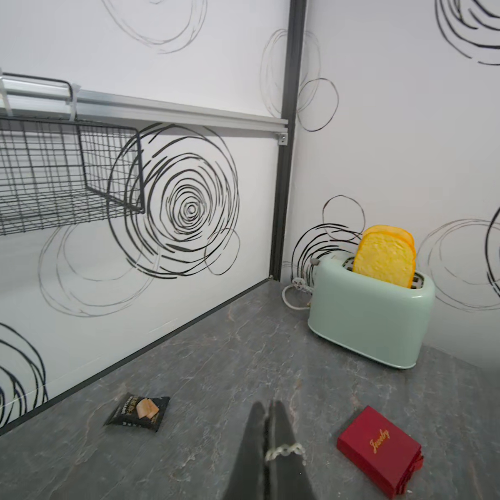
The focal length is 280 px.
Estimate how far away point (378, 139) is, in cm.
63.3
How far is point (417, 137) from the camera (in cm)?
58.5
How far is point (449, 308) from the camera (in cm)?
63.6
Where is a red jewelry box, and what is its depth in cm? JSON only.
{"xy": [384, 452], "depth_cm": 38.2}
